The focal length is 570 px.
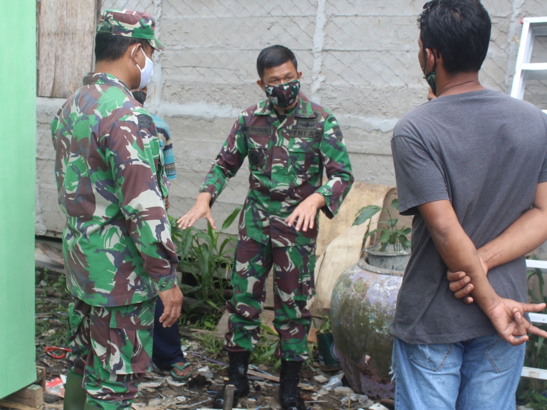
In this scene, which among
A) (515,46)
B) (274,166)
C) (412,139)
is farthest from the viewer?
(515,46)

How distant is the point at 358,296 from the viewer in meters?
3.20

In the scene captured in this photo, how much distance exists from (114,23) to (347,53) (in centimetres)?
231

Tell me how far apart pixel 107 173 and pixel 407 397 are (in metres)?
1.26

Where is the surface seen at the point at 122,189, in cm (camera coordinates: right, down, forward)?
(-53, -5, 198)

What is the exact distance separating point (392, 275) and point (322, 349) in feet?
2.59

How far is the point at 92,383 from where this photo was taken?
2166 mm

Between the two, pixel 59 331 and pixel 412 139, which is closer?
pixel 412 139

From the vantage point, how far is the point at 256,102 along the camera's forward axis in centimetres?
438

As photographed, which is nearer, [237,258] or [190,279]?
[237,258]

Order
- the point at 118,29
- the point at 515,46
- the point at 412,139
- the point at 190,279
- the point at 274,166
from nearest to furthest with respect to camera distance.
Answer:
the point at 412,139 → the point at 118,29 → the point at 274,166 → the point at 515,46 → the point at 190,279

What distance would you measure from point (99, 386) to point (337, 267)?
207cm

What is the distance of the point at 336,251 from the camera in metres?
3.96

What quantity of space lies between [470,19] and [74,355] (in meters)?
1.93

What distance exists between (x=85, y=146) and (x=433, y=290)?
128cm

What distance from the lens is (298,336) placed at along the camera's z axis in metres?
3.18

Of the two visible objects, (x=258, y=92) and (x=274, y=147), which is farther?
(x=258, y=92)

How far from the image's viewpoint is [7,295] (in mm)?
2730

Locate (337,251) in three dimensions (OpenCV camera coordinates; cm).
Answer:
(44, 32, 396)

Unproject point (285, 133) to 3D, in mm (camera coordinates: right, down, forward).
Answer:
(67, -393, 3150)

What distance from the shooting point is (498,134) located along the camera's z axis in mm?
1558

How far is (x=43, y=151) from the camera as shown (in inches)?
203

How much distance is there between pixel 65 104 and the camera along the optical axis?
218cm
